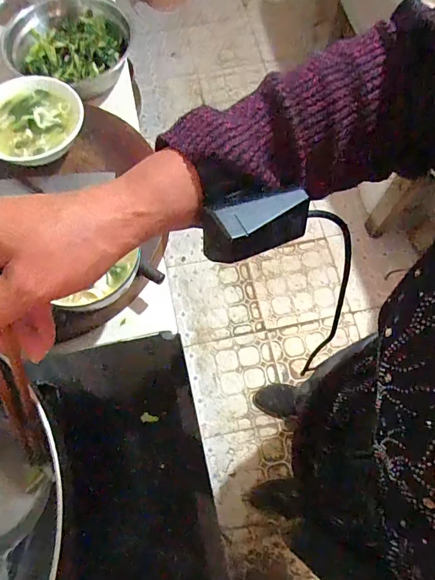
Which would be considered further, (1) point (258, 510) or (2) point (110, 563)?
(1) point (258, 510)

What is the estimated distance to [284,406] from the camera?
1.248m

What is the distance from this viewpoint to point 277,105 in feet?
0.857

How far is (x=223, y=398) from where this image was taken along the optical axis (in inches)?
50.62

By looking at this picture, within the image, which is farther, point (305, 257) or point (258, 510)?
point (305, 257)

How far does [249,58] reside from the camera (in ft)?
5.911

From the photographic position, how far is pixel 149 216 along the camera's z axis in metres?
0.245

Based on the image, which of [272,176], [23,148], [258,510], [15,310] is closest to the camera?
[15,310]

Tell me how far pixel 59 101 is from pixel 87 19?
0.219m

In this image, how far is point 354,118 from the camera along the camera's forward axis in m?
0.271

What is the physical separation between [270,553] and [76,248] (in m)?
1.199

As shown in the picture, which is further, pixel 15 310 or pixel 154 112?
pixel 154 112

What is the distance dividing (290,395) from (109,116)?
92.3 cm

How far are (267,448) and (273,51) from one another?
1.650 metres

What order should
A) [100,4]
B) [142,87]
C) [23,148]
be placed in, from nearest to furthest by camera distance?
[23,148], [100,4], [142,87]

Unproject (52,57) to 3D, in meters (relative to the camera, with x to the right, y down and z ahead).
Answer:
(-0.276, -0.388, 0.714)

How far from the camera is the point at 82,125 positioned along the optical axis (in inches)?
23.25

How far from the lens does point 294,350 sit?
1337 mm

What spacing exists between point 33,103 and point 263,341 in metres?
0.964

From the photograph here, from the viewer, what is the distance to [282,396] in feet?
4.089

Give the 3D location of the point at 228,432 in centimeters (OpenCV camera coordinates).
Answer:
(3.5, 43.8, 124.8)

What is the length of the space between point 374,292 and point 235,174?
128.1cm

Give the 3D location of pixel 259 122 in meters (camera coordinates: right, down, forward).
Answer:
(0.026, -0.103, 0.264)
